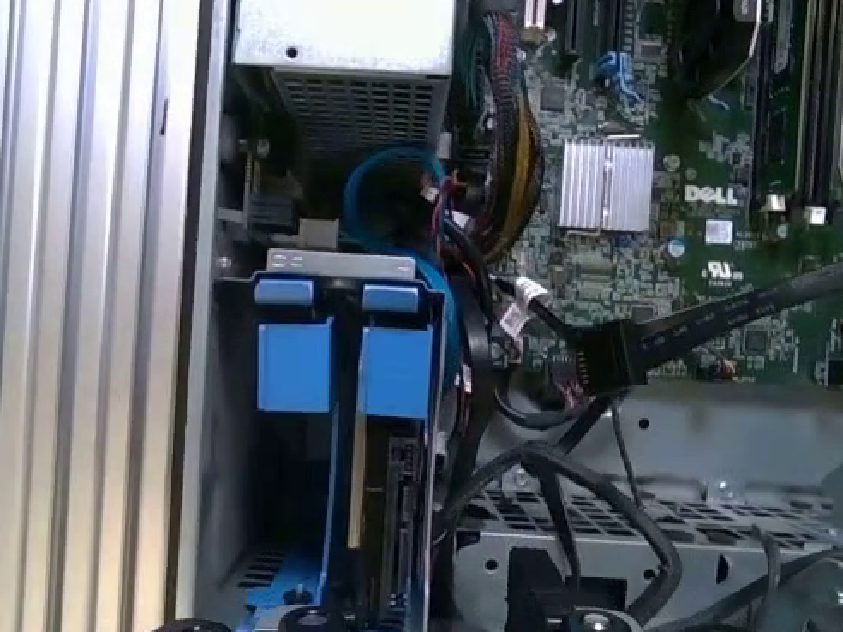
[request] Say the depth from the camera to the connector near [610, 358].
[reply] Its depth is about 13.8 cm.
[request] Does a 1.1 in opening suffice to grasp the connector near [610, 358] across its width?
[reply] yes
